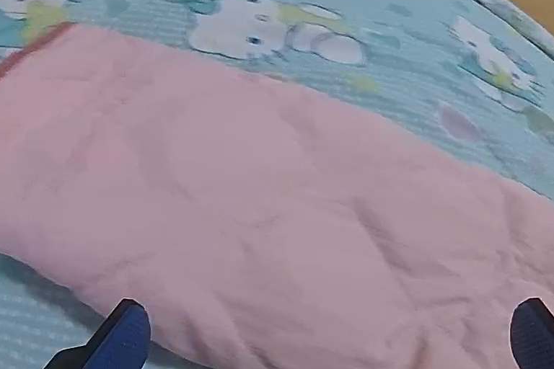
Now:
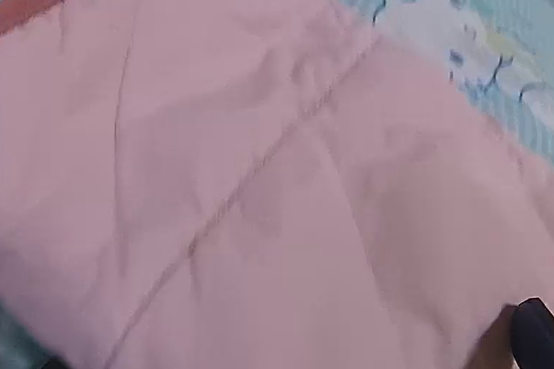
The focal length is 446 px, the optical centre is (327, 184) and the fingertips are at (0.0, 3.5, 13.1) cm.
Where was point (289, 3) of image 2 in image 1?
[100, 56]
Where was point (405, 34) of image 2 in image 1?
[211, 39]
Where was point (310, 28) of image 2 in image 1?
[115, 67]
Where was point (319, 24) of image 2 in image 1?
[120, 62]
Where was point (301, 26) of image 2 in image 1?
[109, 68]
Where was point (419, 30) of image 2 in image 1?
[222, 32]
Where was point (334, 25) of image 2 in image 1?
[129, 59]
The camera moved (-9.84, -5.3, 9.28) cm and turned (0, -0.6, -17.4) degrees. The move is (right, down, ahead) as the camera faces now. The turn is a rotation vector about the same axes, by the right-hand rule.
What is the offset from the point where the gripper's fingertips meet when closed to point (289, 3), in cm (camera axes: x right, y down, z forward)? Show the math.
In image 1: (100, 56)
Lens distortion: too large to triangulate
Estimated depth: about 15.2 cm
Right of the camera: about -1.4 cm
Down from the camera: about -6.6 cm
From the fingertips = (right, down, depth) - fingertips = (-1.4, -6.6, 15.2) - (0.0, 3.5, 13.1) = (-1.4, -10.1, 2.1) cm
Between the fingers? no
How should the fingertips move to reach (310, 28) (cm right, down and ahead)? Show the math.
In image 1: (115, 67)
Lens distortion: too large to triangulate
Estimated depth: about 14.8 cm
Right of the camera: about -0.6 cm
Down from the camera: about -5.4 cm
From the fingertips = (right, down, depth) - fingertips = (-0.6, -5.4, 14.8) - (0.0, 3.5, 13.1) = (-0.6, -8.9, 1.7) cm
Between the fingers? no
